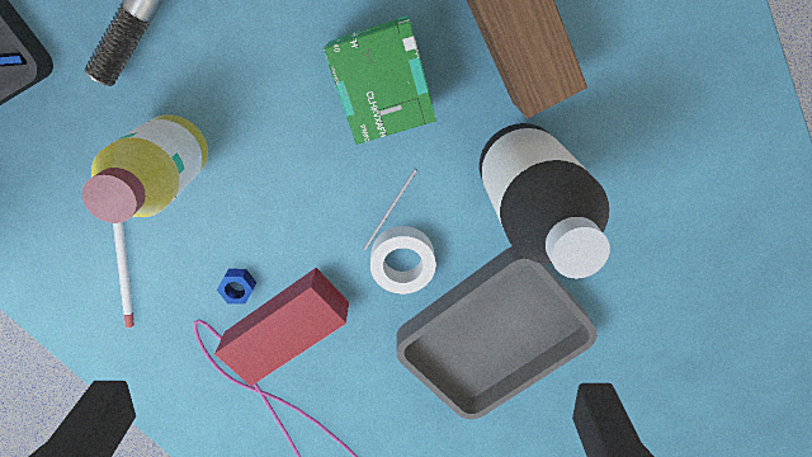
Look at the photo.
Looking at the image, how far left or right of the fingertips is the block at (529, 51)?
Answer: 8.5 cm to the right
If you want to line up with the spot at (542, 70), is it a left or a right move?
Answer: right
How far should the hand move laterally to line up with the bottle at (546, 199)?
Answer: 8.6 cm to the right
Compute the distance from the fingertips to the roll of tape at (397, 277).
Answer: 35.2 cm
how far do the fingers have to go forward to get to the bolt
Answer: 29.7 cm
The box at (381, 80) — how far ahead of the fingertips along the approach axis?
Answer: 27.5 cm
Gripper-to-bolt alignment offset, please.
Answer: 17.5 cm to the left / 2.6 cm up
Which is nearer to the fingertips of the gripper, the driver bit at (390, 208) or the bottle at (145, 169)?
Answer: the bottle
